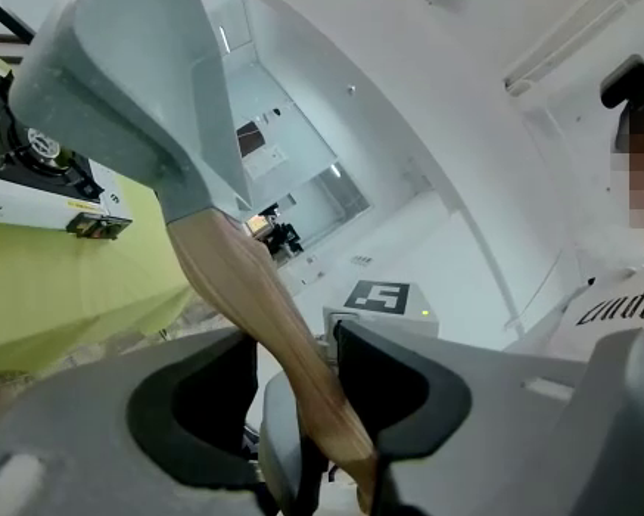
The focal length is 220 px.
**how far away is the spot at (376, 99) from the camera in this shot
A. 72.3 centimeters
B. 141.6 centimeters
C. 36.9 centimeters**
B.

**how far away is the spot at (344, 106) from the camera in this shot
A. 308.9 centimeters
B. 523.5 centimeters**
A.

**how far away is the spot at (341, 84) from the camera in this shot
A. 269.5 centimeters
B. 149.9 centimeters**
A.

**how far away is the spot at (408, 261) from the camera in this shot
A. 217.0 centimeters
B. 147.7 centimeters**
B.

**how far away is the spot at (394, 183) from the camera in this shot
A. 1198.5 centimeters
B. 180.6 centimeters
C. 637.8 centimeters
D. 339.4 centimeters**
D.

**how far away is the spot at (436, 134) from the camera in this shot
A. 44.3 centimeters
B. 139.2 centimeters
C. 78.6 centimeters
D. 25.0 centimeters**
B.

